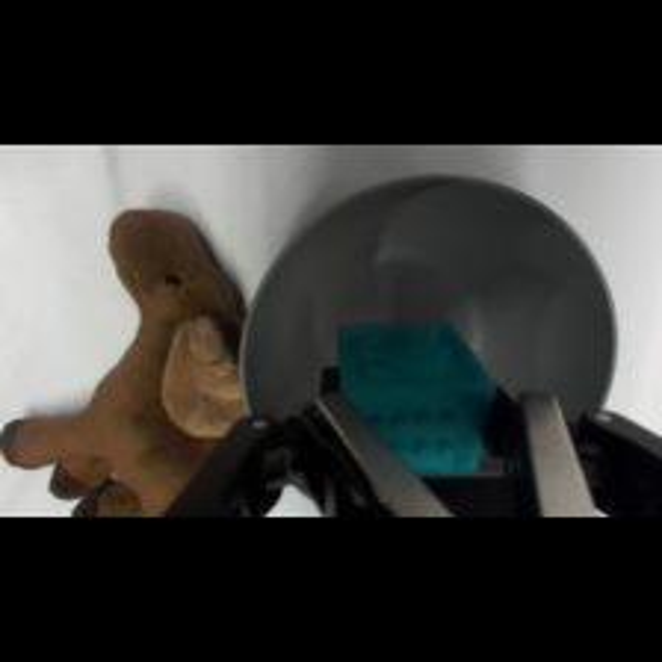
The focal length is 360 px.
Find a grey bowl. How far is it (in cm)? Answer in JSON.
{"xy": [489, 261], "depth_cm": 19.1}
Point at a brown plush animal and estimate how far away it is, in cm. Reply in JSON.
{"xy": [155, 418], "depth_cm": 18.1}
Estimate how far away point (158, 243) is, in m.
0.168
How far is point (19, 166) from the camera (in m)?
0.196
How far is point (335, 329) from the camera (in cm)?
21.4
